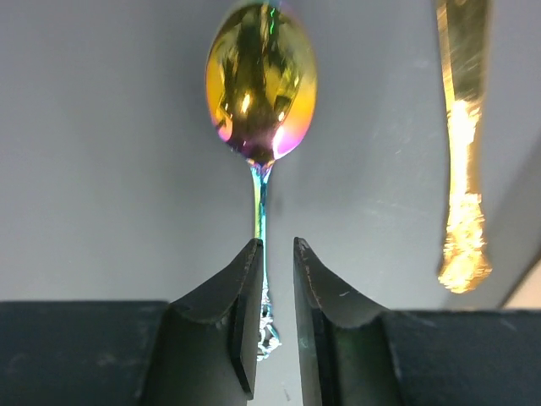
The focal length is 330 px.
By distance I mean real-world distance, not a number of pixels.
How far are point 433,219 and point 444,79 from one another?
0.069m

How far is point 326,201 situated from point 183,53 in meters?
0.091

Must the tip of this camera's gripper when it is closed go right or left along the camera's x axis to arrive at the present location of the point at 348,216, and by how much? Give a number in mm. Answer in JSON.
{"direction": "right", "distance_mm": 36}

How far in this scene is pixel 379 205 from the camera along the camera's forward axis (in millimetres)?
163

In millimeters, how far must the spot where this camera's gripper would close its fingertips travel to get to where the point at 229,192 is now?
36

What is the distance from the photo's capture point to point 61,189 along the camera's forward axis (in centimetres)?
16.0

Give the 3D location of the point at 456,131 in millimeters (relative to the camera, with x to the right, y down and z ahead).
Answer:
(80, -32, 144)

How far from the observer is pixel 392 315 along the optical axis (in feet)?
0.109

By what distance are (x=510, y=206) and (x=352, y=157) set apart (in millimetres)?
86

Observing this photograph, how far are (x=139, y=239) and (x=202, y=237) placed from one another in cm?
3.4

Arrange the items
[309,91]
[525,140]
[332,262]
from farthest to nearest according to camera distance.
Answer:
[332,262] > [525,140] > [309,91]

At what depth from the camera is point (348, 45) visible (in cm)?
12.8

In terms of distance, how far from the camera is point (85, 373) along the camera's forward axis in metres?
0.030

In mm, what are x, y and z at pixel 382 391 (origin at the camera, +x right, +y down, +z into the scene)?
(10, 18, 31)

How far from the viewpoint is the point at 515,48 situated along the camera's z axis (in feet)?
0.418

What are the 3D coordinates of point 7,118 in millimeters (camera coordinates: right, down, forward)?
(-117, -37, 143)

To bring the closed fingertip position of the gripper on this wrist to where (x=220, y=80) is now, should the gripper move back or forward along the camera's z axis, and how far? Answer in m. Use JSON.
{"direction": "back", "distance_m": 0.028}

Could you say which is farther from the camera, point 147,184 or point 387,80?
point 147,184

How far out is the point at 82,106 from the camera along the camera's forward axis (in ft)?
0.459

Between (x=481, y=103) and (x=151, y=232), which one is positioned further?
(x=151, y=232)

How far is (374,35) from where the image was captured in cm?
12.6

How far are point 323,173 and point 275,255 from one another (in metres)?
0.053

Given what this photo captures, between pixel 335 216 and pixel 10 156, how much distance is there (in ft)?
0.514

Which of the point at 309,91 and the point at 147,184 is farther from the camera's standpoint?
the point at 147,184

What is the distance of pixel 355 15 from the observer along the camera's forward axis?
12.3 cm

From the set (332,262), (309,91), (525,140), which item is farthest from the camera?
(332,262)

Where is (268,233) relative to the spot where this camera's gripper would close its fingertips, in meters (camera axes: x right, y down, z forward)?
(-0.004, -0.003, 0.024)
